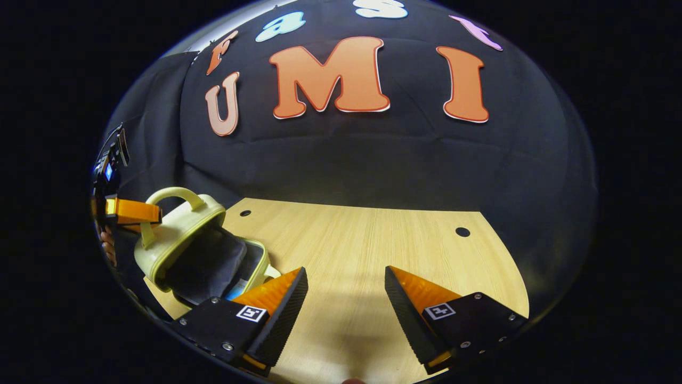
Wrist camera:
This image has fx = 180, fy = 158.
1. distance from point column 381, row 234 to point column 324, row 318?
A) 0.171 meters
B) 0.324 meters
B) 0.324 meters
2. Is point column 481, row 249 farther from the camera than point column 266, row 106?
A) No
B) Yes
A) No
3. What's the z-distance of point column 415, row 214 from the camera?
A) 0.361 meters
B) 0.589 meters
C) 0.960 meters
B) 0.589 meters
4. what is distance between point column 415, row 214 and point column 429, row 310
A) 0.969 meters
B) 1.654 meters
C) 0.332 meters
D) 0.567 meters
D) 0.567 meters
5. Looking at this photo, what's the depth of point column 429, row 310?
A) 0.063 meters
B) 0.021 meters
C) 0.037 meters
A) 0.063 meters
